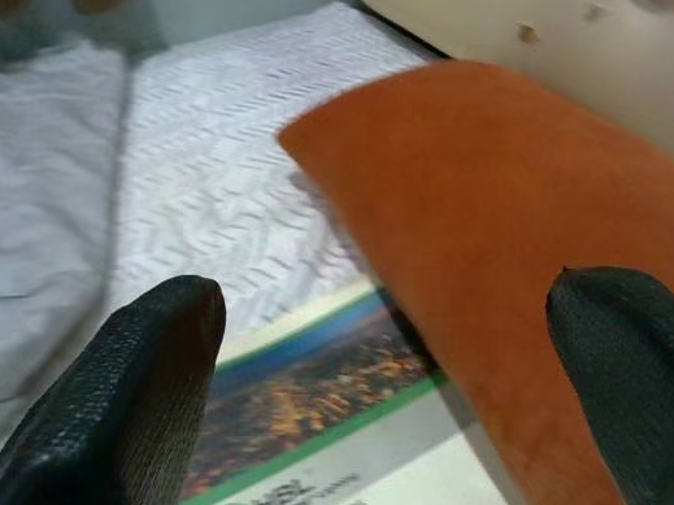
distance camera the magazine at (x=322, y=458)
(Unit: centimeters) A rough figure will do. 33cm.
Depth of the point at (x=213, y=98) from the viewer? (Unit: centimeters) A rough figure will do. 74cm.
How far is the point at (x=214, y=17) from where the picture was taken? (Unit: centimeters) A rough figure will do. 88cm.
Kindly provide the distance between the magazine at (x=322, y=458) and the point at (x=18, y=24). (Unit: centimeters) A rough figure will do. 85cm.
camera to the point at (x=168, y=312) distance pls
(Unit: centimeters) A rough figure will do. 8cm.
